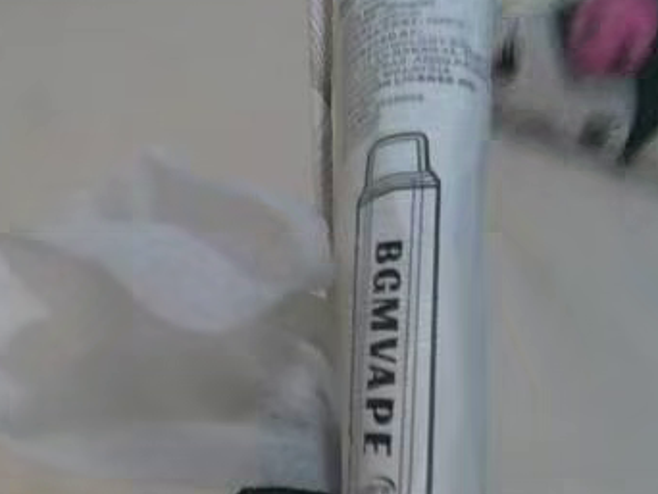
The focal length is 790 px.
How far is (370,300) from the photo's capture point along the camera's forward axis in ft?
0.249

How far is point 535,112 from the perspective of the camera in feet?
1.432

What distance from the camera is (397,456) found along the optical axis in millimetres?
67

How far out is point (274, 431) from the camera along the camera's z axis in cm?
8.0

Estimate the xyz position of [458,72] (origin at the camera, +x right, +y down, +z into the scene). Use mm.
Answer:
(14, -19, 91)

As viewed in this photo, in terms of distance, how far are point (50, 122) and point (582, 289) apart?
0.286 meters

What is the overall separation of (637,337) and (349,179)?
0.234 meters

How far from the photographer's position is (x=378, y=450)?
0.225 ft

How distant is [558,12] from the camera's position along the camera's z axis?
1.312 ft

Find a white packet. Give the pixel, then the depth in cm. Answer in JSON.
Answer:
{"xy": [414, 210], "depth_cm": 8.0}

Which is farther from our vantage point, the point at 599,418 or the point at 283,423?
the point at 599,418

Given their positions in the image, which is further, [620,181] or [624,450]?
[620,181]

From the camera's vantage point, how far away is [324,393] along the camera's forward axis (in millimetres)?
81

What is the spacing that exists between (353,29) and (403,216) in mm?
30

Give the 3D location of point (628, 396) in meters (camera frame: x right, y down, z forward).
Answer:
(0.098, 0.050, 0.264)

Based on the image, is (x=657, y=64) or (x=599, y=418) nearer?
(x=599, y=418)

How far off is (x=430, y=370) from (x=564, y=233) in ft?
0.955

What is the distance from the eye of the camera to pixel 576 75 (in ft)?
1.340
